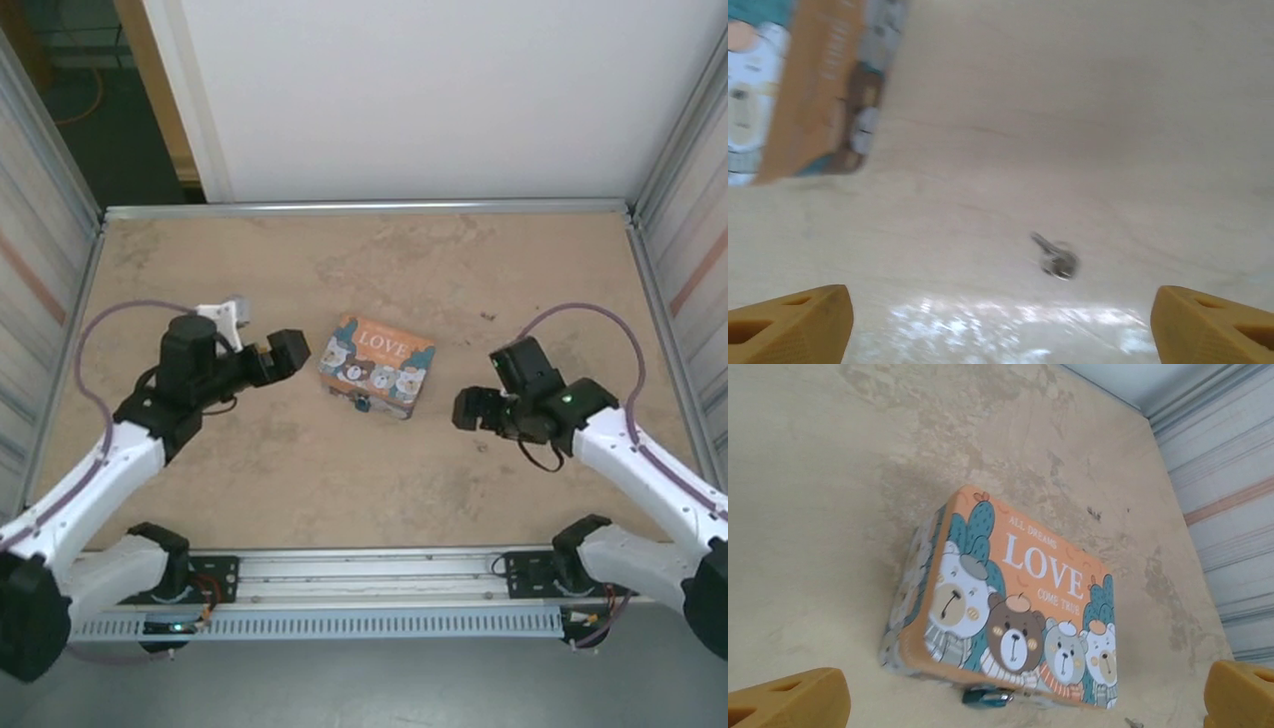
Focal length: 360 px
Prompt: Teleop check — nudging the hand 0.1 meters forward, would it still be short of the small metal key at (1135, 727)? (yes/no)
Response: yes

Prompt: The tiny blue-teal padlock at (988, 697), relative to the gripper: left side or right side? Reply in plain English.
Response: From what I can see, left.

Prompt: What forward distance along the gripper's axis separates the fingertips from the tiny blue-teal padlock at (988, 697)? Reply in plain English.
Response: 0.116 meters forward.

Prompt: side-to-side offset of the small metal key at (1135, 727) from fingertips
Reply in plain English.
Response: Estimate: 0.126 meters to the right.

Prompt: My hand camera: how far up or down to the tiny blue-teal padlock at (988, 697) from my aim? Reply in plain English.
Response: Jog 0.139 meters down.

